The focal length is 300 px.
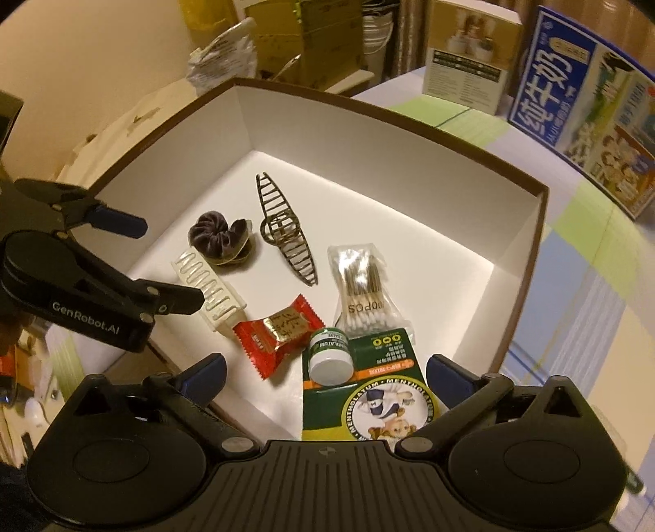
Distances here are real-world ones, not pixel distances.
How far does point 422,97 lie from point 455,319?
1.284ft

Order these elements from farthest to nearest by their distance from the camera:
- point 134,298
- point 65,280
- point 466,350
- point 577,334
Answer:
point 577,334 > point 466,350 > point 134,298 > point 65,280

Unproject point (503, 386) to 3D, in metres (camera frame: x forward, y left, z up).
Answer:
(0.079, -0.054, -0.032)

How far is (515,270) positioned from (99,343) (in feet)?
1.320

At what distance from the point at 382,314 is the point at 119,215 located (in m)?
0.234

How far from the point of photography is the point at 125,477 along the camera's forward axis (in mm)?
39

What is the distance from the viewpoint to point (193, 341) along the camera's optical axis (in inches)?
10.54

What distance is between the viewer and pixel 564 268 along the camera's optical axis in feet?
0.908

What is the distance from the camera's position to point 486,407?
0.069 meters

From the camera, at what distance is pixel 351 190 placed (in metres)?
0.337

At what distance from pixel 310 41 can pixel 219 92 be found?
82.4 centimetres

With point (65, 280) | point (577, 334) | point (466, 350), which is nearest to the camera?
point (65, 280)

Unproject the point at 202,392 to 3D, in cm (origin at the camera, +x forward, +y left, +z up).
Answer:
(10.2, 4.6, -4.1)

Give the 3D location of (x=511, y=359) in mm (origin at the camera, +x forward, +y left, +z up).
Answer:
(241, -171, -71)

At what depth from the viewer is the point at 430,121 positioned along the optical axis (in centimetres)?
39.8

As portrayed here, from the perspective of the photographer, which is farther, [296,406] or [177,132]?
[177,132]

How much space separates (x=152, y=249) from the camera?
1.050 feet

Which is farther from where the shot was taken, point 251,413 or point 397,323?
point 397,323

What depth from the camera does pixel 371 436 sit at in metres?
0.176

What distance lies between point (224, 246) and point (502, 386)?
253 mm

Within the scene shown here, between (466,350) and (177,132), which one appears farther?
(177,132)

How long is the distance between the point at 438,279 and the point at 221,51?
1.014 m

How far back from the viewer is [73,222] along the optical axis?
0.501 ft
